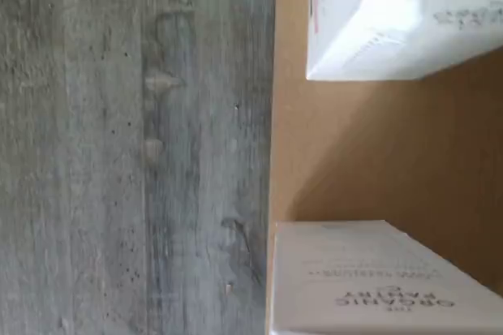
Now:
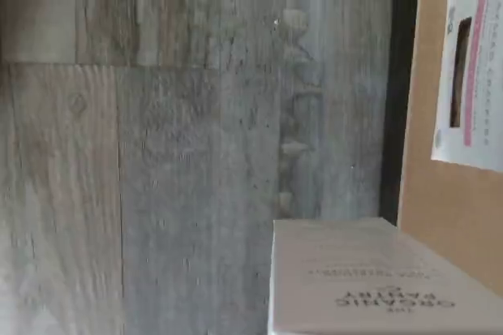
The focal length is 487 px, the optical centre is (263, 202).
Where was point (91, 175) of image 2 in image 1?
out of view
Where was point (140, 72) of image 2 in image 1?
out of view
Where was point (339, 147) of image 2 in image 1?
[218, 81]
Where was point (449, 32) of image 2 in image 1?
out of view
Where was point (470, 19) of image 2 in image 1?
out of view
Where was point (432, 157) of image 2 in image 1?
[309, 75]
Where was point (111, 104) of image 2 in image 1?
out of view
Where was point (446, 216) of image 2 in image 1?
[331, 155]
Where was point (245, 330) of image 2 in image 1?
[109, 313]
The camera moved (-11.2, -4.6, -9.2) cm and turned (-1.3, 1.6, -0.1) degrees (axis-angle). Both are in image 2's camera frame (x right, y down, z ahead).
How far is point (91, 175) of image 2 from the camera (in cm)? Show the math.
Same point in image 1: out of view, so can't triangulate
Estimated depth ~ 43.7 cm
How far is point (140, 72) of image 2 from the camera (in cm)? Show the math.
Same point in image 1: out of view, so can't triangulate
Estimated depth ~ 42.5 cm
